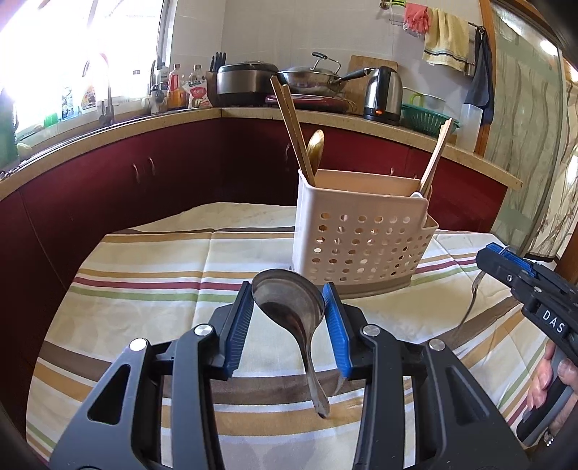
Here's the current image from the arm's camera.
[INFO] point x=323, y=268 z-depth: 25.1 cm.
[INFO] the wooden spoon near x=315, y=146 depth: 21.6 cm.
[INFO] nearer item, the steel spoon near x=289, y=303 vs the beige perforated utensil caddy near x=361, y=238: The steel spoon.
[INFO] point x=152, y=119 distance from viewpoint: 52.6 cm.
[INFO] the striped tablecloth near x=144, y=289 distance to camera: 25.4 cm.
